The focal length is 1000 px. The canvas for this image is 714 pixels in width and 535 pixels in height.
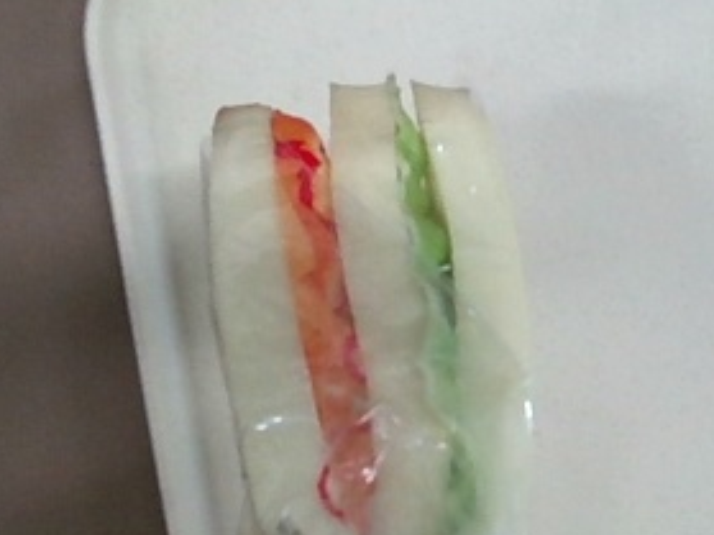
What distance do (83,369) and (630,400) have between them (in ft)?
0.492

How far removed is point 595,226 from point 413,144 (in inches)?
4.49

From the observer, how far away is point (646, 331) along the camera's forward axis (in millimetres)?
273

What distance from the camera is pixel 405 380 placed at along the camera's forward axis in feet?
0.475

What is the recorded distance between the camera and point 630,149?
0.266 metres

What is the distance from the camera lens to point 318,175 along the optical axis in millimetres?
162

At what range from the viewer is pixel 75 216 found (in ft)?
0.883

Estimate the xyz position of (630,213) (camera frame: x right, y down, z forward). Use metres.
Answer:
(0.076, -0.015, 0.268)

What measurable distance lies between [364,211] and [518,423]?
0.041m

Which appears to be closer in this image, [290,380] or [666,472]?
[290,380]

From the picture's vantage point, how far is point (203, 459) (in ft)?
0.900

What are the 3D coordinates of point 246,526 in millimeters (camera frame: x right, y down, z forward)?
(-16, 38, 149)

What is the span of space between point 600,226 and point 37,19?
15.6 centimetres

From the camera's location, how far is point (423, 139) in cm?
17.0

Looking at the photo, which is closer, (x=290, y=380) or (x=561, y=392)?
(x=290, y=380)

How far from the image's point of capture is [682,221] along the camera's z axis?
0.882 feet
